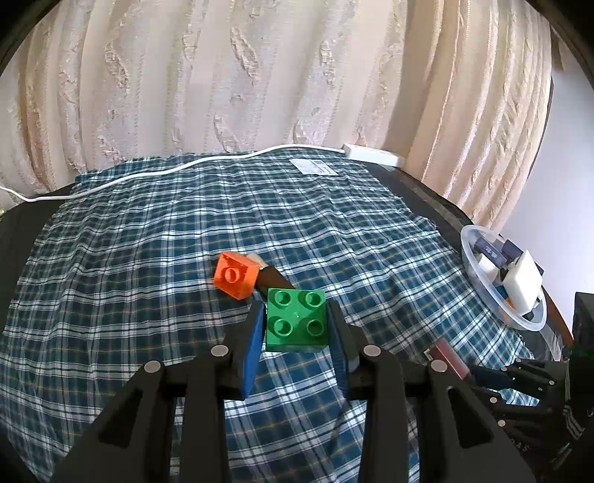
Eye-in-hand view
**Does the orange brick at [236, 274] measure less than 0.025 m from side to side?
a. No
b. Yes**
a

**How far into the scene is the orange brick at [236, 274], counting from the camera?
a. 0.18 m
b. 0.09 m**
a

